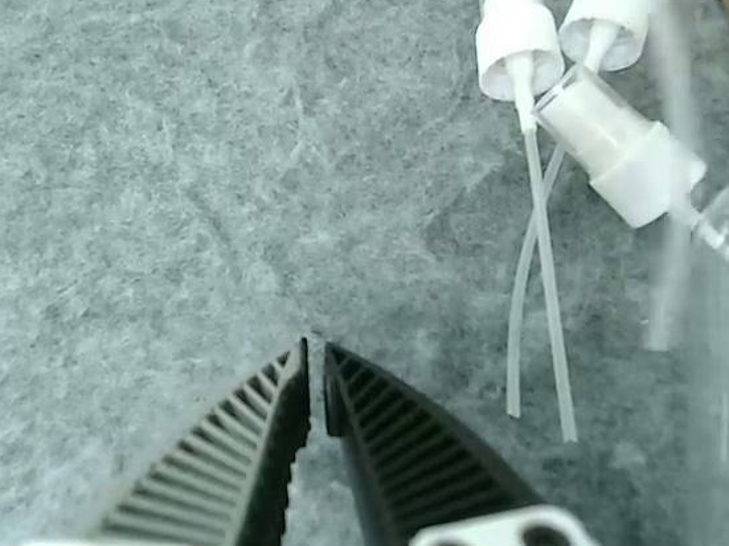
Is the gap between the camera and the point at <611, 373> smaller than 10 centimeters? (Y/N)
N.

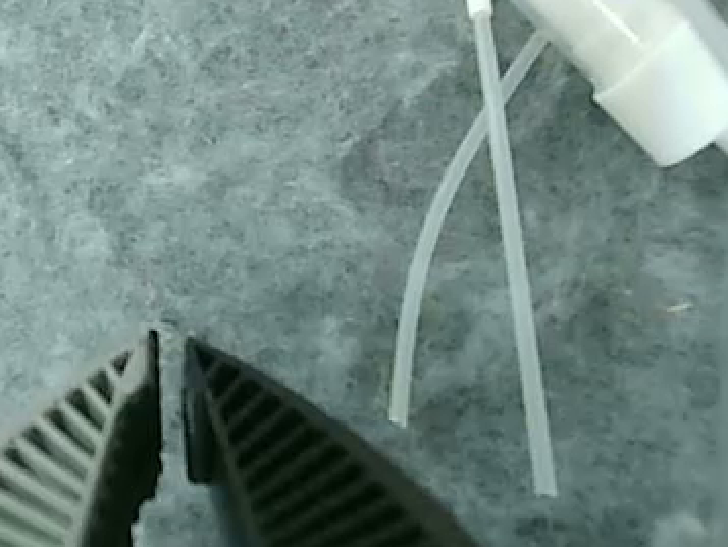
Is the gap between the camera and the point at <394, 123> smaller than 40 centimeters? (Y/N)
Y.

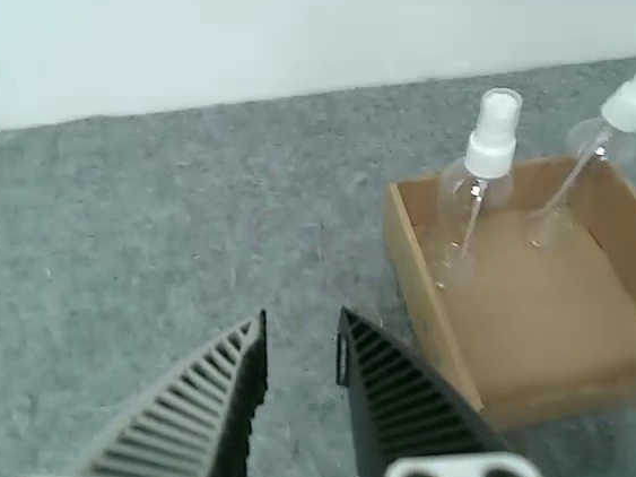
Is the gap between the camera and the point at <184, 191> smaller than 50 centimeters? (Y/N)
Y.

